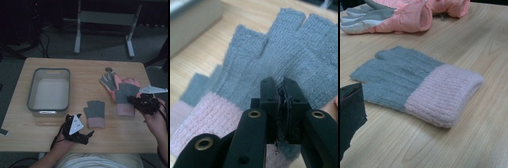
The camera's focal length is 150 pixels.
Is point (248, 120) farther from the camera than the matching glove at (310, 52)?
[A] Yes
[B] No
[B] No
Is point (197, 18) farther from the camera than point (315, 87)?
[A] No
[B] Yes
[B] Yes
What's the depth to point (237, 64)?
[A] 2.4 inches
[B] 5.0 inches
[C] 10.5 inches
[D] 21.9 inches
[B] 5.0 inches
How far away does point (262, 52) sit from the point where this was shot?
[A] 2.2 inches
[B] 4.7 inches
[B] 4.7 inches
